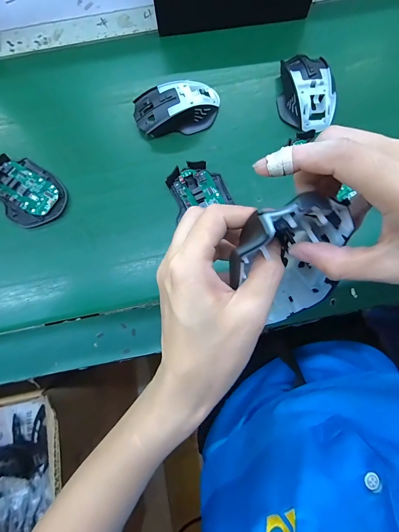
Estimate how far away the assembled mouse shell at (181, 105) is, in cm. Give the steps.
Opposite edges: (133, 112), (219, 104)
Real span ≈ 11.5 cm
Span in the image = sqrt((219 - 133)^2 + (112 - 104)^2) = 86 px
Focal length ≈ 300 px
Depth = focal length * real span / span in the image = 300 * 11.5 / 86 = 40.1 cm
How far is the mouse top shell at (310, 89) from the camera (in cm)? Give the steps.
Opposite edges: (304, 54), (304, 132)
Real span ≈ 10.4 cm
Span in the image = 132 - 54 = 78 px
Depth = focal length * real span / span in the image = 300 * 10.4 / 78 = 40.0 cm
